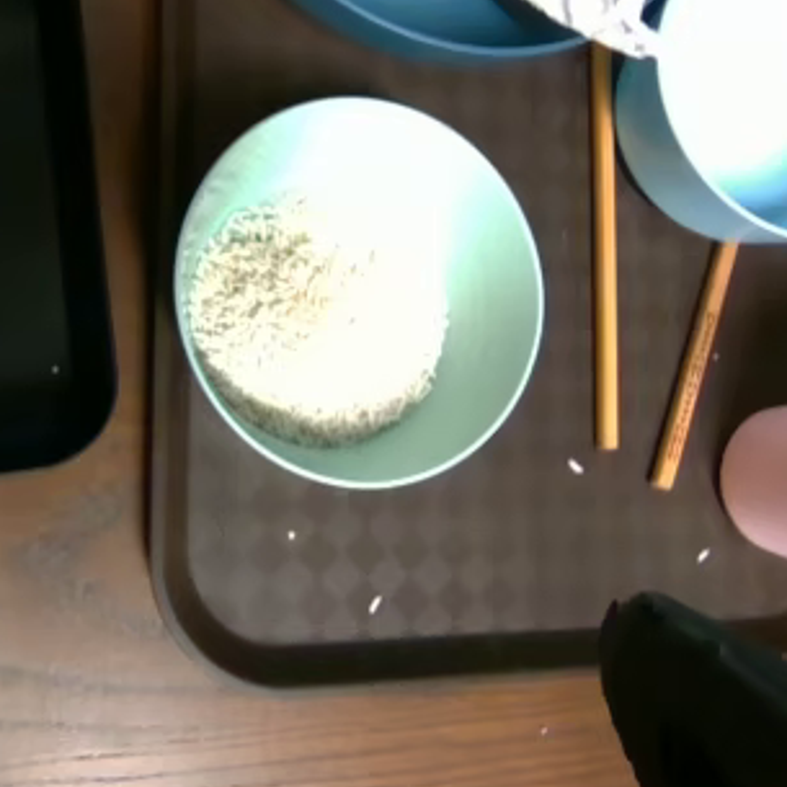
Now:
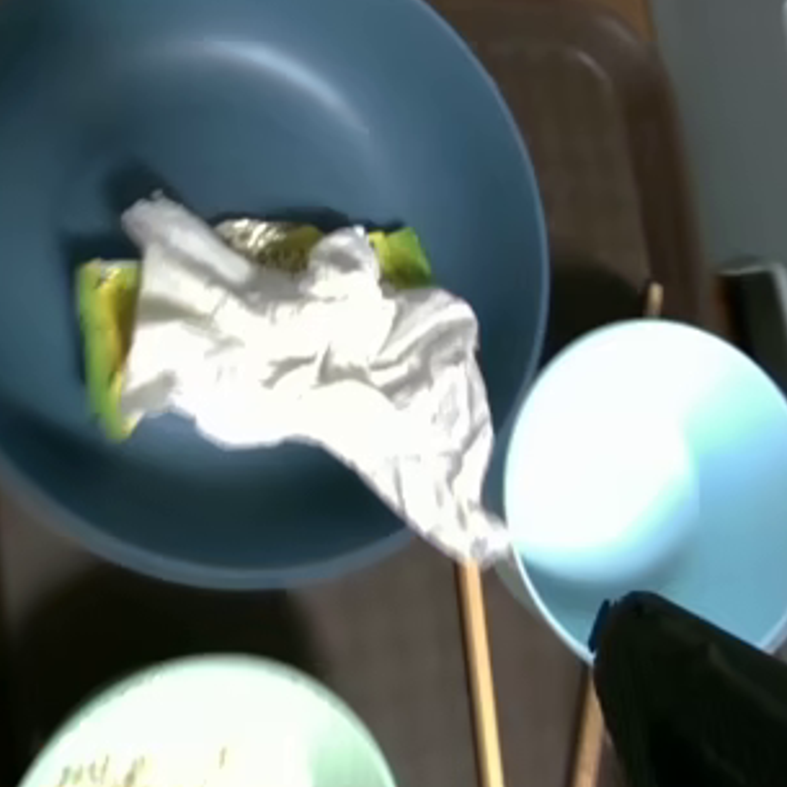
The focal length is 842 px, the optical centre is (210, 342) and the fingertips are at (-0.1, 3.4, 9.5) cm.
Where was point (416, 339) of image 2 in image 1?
out of view
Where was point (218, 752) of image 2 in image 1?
[367, 245]
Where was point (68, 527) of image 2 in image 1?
out of view
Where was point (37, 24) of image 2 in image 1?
out of view
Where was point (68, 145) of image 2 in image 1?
out of view
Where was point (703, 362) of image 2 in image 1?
out of view
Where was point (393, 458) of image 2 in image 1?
out of view
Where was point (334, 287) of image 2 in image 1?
out of view
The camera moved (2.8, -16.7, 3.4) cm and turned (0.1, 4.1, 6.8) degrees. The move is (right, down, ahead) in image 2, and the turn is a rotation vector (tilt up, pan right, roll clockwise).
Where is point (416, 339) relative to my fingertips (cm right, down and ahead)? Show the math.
Match in image 1: out of view, so can't triangulate
Depth by eye ~ 26.7 cm
Right of the camera = (x - centre x) * depth / focal length = (416 - 210) * 26.7 / 842 = 6.5 cm
Down from the camera = (y - centre y) * depth / focal length = (339 - 342) * 26.7 / 842 = -0.1 cm
From the fingertips = (right, down, depth) - fingertips = (6.5, -0.1, 26.7) - (-0.1, 3.4, 9.5) = (6.6, -3.5, 17.2) cm
Between the fingers? no
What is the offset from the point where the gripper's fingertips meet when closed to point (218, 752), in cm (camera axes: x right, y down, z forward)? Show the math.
Match in image 1: (367, 245)
Lens distortion: small
With the camera's turn undone = (367, 245) rotated by (-0.1, -4.1, -6.8) degrees = (293, 233)
Disparity in y = 233 - 752 = -519 px
Pixels from centre = 233 - 342 = -109 px
Depth = (focal length * move down - pixels from centre * move ahead) / disparity = (842 * (-16.7) - (-109) * 3.4) / (-519) = (-14061.4 - (-370.6)) / (-519) = -13690.8 / (-519) = 26.4 cm
Right of the camera ~ 0.2 cm
Down from the camera ~ 13.0 cm
From the fingertips = (right, down, depth) - fingertips = (0.2, 13.0, 26.4) - (-0.1, 3.4, 9.5) = (0.3, 9.6, 16.9) cm
Between the fingers? no
